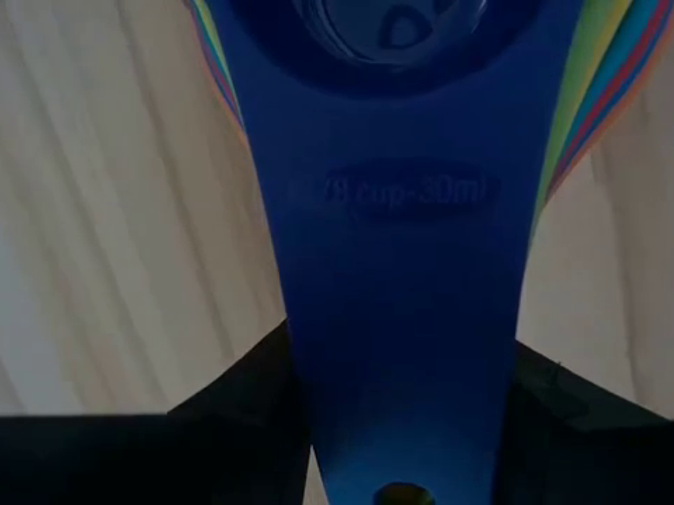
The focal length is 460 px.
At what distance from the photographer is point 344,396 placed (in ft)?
0.236

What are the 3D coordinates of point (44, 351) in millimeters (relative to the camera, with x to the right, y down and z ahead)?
(-118, 40, 185)

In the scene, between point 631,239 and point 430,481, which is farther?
point 631,239

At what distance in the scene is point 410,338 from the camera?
0.066m

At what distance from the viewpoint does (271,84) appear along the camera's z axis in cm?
5.1

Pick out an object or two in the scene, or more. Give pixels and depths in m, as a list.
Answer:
- dark navy measuring cup [402, 267]: 0.060 m

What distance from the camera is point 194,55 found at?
0.164 m

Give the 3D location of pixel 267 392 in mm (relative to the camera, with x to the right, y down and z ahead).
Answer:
(-10, 20, 65)

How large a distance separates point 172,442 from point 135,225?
0.157m

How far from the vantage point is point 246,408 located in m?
0.060

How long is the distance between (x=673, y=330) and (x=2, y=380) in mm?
278

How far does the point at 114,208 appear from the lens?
0.174 meters

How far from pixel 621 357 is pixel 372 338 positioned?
0.555ft

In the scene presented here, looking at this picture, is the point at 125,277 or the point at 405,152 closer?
the point at 405,152

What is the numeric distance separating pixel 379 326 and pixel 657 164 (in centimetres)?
16.6

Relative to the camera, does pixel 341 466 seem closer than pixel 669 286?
Yes

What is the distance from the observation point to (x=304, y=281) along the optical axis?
6.3cm

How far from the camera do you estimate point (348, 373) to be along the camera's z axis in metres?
0.070
